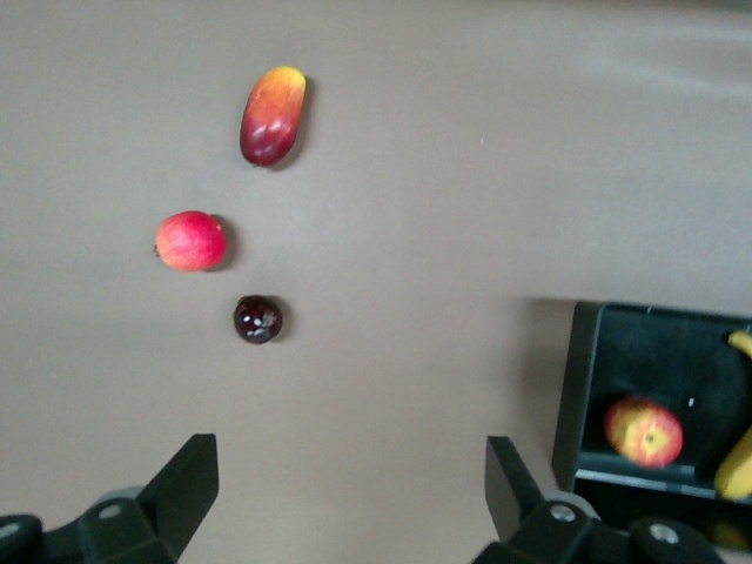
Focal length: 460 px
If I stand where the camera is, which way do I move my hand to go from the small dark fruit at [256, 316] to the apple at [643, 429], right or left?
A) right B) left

A)

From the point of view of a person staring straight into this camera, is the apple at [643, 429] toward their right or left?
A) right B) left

B)

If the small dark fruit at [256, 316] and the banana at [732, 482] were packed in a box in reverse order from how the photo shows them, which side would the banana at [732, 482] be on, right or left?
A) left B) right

A)

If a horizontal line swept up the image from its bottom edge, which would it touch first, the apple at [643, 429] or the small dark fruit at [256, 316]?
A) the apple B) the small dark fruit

A)

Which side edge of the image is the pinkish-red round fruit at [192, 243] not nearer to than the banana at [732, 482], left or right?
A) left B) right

B)

